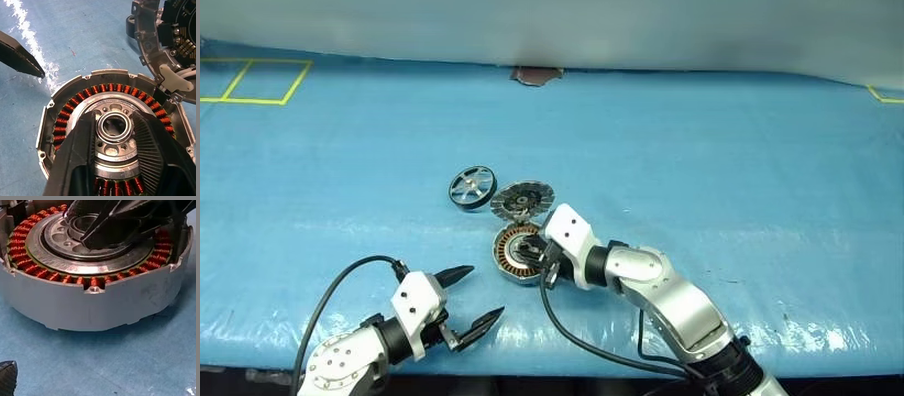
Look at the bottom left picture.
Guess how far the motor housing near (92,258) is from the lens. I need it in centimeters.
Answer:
14.3 cm
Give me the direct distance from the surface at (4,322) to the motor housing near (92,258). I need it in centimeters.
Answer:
5.1 cm
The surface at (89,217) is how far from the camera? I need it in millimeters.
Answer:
161 mm
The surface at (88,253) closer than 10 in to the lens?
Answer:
yes
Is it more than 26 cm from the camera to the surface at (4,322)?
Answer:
no
